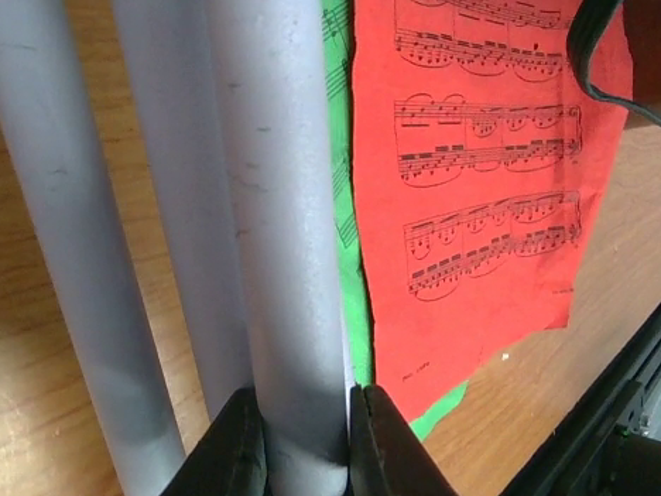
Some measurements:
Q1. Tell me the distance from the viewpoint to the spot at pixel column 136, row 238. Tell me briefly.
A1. Depth: 5.2in.

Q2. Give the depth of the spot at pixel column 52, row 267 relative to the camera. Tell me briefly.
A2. I'd estimate 3.2in.

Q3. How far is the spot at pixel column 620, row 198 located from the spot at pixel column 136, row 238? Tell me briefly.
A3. 16.4in or so.

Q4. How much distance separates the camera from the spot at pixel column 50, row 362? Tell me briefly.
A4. Approximately 4.7in.

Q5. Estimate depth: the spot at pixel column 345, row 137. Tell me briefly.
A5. Estimated at 7.2in.

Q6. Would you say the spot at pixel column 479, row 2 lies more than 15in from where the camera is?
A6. Nope.

